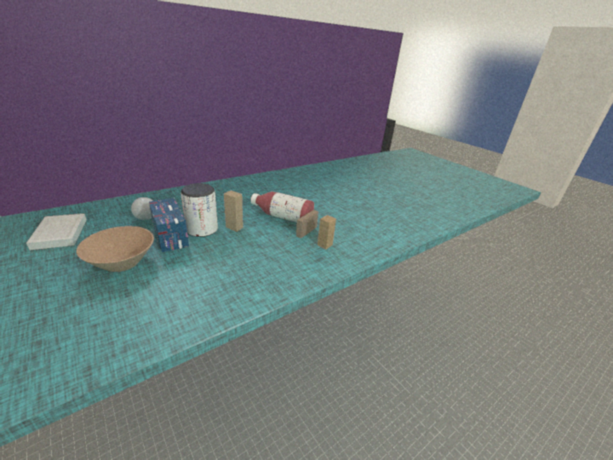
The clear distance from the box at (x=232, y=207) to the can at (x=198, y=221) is 2 cm.
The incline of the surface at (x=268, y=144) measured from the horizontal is 90 deg.
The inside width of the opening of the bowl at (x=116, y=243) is 13 cm.
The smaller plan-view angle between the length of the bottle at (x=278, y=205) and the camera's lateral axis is 22 deg.
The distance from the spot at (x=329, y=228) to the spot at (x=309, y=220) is 8 cm.
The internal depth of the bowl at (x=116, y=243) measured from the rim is 4 cm.
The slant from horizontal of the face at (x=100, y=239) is 56 deg.
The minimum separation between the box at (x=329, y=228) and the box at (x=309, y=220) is 5 cm.
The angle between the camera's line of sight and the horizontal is 31 deg.
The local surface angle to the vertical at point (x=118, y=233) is 34 deg.
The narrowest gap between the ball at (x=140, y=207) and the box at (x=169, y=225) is 2 cm.
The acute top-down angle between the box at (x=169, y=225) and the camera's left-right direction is 60 deg.
